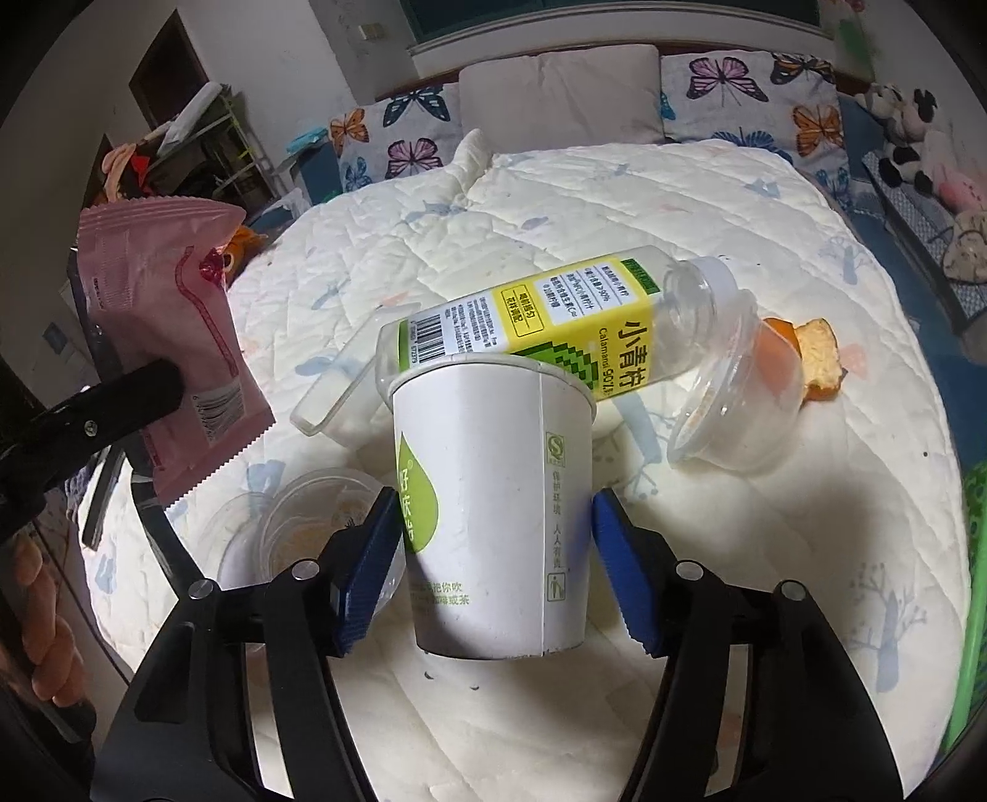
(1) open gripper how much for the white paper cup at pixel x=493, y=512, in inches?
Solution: ~2.2 inches.
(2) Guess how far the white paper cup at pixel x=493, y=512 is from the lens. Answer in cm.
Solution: ~9.3 centimeters.
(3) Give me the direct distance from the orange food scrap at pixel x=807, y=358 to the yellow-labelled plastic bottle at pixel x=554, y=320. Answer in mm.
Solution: ~125 millimeters.
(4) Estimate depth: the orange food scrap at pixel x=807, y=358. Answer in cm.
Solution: ~13.3 centimeters.
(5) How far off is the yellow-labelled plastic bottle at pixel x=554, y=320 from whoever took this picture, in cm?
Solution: ~13.6 centimeters.
